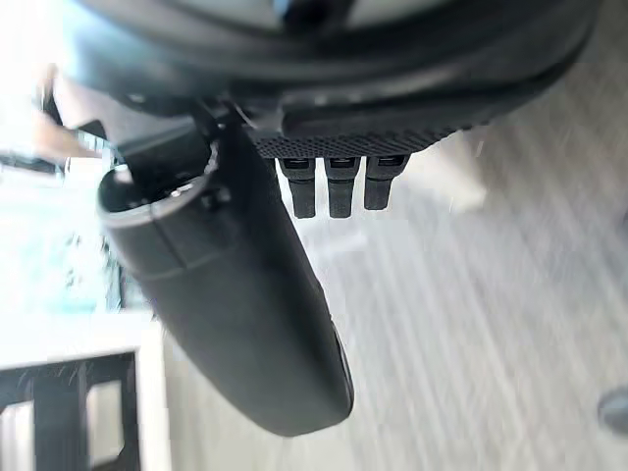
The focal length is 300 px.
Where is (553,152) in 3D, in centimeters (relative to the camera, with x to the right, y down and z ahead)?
(42.4, -15.9, 53.0)

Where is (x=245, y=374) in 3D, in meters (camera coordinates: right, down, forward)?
(-0.016, 0.030, 0.065)

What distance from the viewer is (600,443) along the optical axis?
455mm

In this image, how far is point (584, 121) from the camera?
1.650 feet

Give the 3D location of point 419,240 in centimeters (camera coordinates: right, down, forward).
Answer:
(23.6, 0.1, 69.2)

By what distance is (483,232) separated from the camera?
60.0 centimetres

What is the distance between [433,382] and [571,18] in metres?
0.72

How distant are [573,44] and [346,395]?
0.09 metres

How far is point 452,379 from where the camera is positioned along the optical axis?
61.9cm

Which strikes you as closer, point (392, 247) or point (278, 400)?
point (278, 400)

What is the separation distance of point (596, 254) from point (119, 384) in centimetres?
157.5

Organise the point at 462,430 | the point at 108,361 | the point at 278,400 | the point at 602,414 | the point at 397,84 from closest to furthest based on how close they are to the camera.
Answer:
1. the point at 397,84
2. the point at 278,400
3. the point at 602,414
4. the point at 462,430
5. the point at 108,361

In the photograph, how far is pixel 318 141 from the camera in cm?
7.4

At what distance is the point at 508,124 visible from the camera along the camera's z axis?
0.58 m

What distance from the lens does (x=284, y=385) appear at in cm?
6.9

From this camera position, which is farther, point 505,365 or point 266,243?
point 505,365

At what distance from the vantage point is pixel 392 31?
0.04 meters

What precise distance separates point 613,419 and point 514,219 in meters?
0.35

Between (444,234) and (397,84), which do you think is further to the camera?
(444,234)

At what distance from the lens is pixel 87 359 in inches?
40.79

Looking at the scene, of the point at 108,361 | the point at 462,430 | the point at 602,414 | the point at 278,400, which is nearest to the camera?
the point at 278,400

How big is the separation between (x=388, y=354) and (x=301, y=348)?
726 mm

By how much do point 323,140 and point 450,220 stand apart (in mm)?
637
